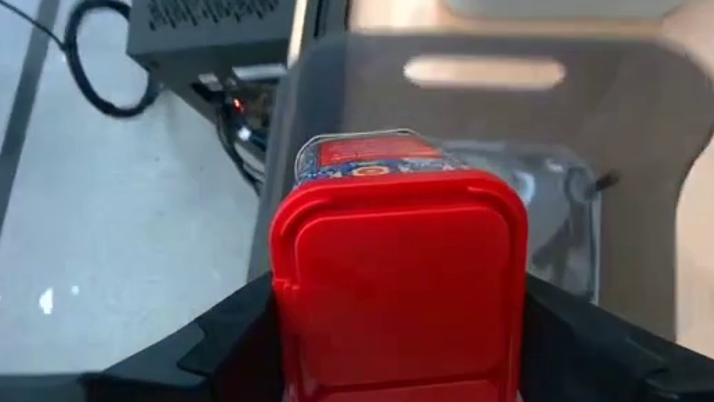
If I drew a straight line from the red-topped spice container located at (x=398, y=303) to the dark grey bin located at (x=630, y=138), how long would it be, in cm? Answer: about 14.0 cm
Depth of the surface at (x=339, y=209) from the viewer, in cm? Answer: about 7.9 cm
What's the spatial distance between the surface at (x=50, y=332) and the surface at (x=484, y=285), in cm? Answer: about 137.3 cm
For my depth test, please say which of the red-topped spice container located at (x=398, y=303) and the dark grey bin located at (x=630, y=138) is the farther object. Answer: the dark grey bin
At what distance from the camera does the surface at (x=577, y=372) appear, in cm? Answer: about 7.2 cm
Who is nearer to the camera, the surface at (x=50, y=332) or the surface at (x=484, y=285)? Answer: the surface at (x=484, y=285)
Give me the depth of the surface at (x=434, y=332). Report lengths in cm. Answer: about 8.4 cm
